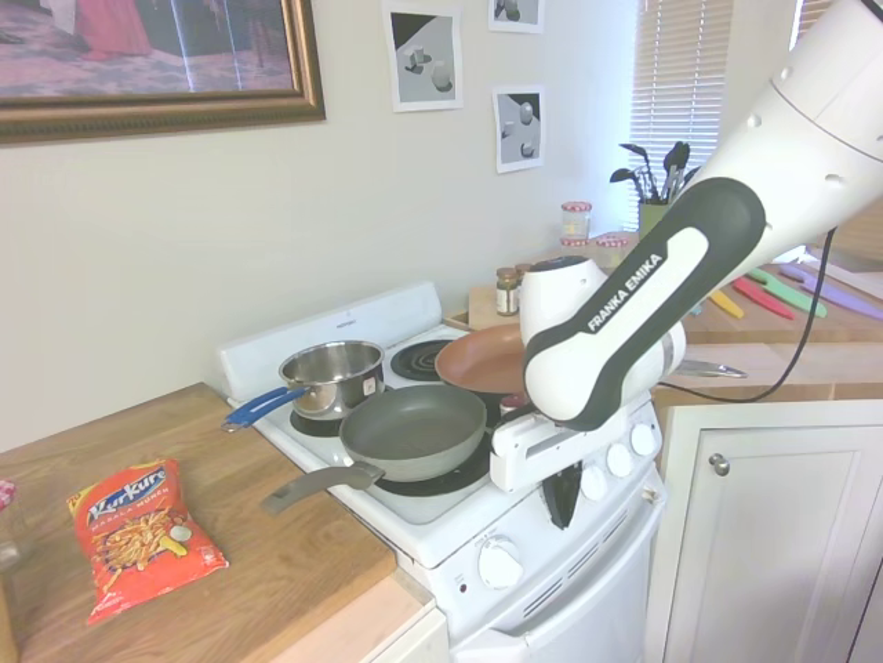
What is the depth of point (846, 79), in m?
0.317
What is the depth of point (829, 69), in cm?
32.3
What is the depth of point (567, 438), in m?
0.642
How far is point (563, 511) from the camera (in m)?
0.683
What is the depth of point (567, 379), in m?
0.458
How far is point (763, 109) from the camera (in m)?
0.365
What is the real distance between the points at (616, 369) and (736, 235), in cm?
13.3
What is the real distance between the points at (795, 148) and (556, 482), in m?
0.446
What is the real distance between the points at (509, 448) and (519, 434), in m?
0.019
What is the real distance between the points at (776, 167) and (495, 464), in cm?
40.1
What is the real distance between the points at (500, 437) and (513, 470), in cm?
4.2
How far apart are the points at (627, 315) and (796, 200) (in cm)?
13.2
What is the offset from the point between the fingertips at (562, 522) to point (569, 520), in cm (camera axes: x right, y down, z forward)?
0.6, -0.8, -1.1
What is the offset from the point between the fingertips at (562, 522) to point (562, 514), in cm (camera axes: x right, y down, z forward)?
-0.5, -1.8, -2.2
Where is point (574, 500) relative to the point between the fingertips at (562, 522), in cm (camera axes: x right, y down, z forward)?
1.2, -3.4, -1.6
